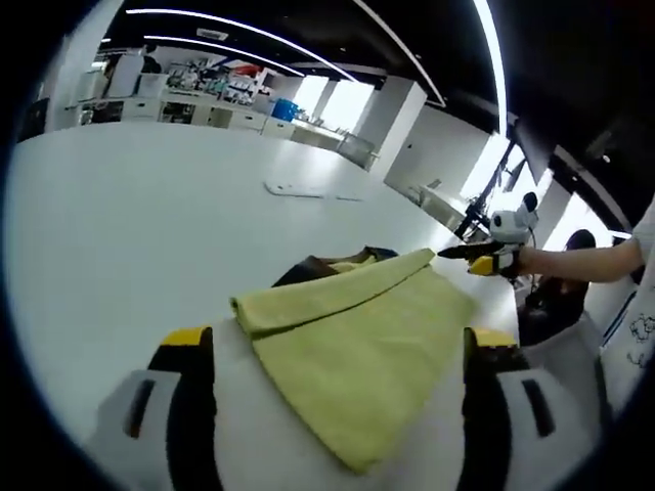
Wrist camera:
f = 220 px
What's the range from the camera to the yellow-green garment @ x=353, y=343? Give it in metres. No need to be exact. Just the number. 0.2
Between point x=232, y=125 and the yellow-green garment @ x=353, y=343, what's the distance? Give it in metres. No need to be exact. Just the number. 2.3
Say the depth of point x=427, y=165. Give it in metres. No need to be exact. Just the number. 4.7
